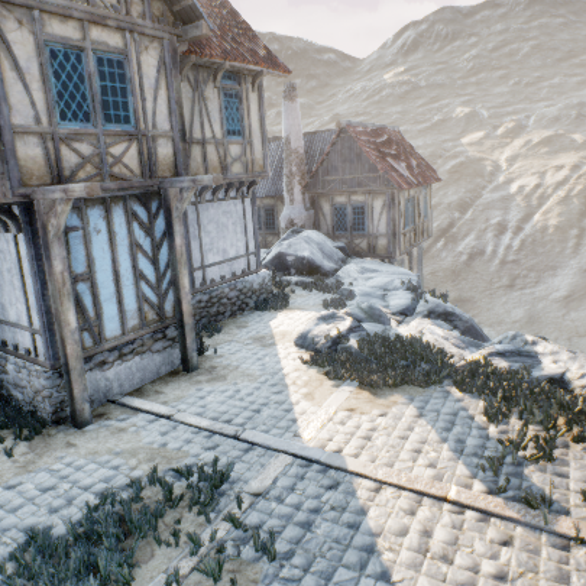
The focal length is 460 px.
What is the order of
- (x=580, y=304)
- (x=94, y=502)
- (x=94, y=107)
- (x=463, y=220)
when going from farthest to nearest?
(x=463, y=220) > (x=580, y=304) > (x=94, y=107) > (x=94, y=502)

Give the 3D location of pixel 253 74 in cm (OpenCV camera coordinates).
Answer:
(-116, -632, 1290)

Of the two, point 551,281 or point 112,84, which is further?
point 551,281

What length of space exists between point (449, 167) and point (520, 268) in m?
22.3

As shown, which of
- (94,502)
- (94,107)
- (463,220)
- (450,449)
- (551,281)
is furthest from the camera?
(463,220)

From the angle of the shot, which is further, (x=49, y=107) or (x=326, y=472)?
(x=49, y=107)

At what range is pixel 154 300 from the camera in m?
9.57

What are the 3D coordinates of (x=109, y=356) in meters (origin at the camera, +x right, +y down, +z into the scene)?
(-3.56, 1.20, 8.75)

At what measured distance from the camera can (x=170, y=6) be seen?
8.88 meters

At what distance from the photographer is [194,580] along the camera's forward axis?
4.89 meters

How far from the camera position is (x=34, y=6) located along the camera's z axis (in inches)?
263

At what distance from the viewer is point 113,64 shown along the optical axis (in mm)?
7989

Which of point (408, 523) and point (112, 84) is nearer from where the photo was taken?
point (408, 523)

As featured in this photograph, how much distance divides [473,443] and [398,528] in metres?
2.15

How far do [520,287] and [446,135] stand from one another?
3920 cm

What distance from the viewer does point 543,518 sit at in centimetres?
543

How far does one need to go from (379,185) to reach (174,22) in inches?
499

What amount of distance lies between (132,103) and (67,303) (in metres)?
3.97

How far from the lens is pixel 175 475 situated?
6.57 m

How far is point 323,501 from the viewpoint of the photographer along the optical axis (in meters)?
5.97

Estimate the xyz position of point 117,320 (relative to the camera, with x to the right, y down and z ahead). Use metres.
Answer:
(-3.45, 0.51, 8.88)

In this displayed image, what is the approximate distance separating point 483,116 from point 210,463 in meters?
79.1

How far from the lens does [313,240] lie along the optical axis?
18.9m
